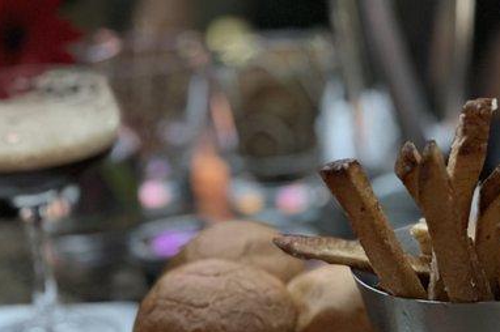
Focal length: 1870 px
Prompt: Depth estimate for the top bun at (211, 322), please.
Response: The top bun at (211, 322) has a depth from the camera of 74.4 centimeters.

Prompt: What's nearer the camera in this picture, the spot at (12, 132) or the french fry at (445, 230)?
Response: The nearer to the camera, of the spot at (12, 132) and the french fry at (445, 230), is the french fry at (445, 230).

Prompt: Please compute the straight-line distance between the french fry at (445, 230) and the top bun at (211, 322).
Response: Going straight from the french fry at (445, 230) to the top bun at (211, 322) covers 13.1 centimeters.

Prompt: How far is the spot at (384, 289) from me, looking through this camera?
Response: The camera is separated from the spot at (384, 289) by 69.7 centimeters.

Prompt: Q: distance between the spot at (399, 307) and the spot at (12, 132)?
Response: From the spot at (399, 307) to the spot at (12, 132) it is 26.2 centimeters.

